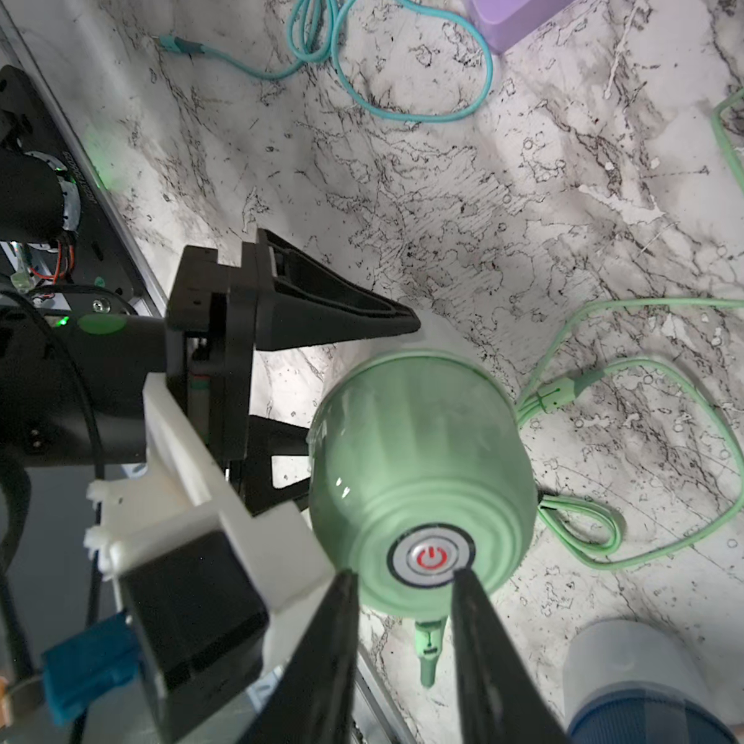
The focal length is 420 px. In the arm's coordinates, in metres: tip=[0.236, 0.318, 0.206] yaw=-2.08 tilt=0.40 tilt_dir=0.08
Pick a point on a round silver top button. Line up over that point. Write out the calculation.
Round silver top button: pixel (431, 557)
Where the gripper would land: (432, 524)
Offset right in the image ~ -0.001 m
Offset up in the image ~ -0.014 m
Image right, in the arm's axes = (cos(yaw), sin(yaw)) = (cos(-2.08), sin(-2.08)) = (-0.487, -0.873)
Image up, in the arm's axes = (-sin(yaw), cos(yaw)) = (0.873, -0.487)
Move = offset right * image right + offset up * image up = -0.001 * (-0.487, -0.873) + (-0.014) * (0.873, -0.487) = (-0.012, 0.008) m
Target = tip + move = (0.236, 0.318) + (-0.012, 0.008) = (0.224, 0.326) m
Distance to move = sqrt((-0.012)**2 + 0.008**2) = 0.014 m
Lined up before the move (within 0.02 m)? 0.014 < 0.02, so yes
